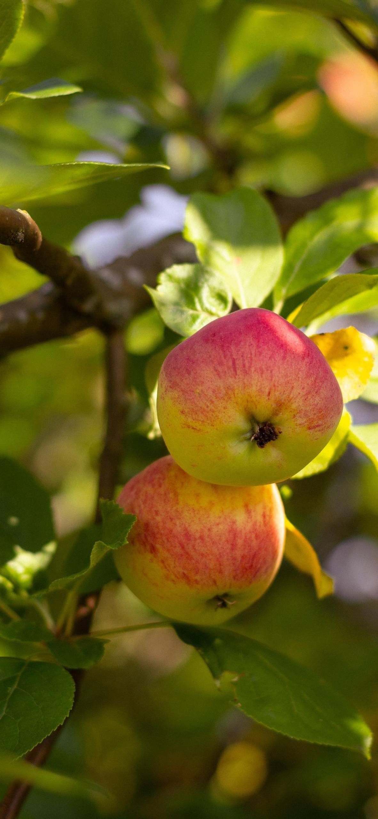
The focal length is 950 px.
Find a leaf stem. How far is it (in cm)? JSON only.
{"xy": [132, 628], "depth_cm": 38.0}
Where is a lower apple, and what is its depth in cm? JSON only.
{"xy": [200, 544], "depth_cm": 33.6}
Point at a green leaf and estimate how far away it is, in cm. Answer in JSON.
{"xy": [277, 690], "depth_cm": 34.9}
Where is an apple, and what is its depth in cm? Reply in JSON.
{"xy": [247, 400], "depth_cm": 30.2}
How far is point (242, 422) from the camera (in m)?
0.30
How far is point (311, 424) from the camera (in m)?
0.31
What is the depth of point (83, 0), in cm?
55.1
